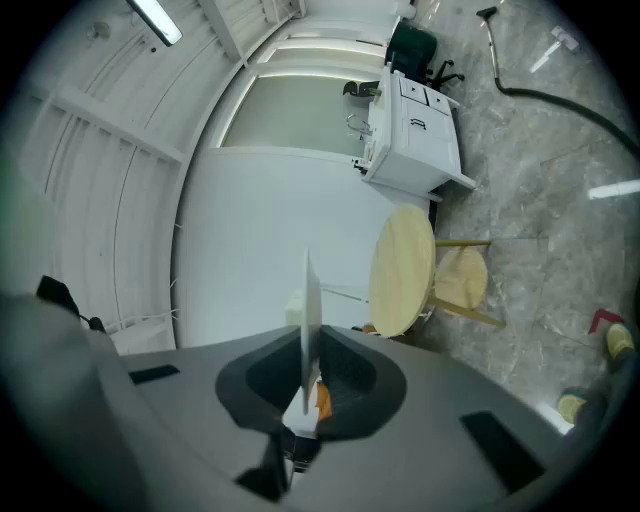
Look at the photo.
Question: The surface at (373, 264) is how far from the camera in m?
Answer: 0.9

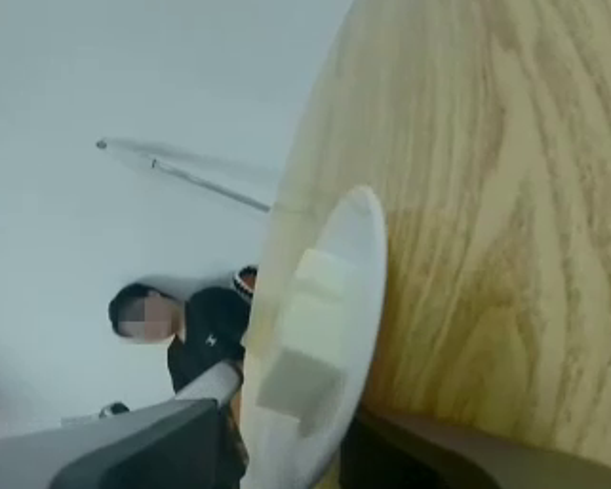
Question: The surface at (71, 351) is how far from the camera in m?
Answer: 1.3

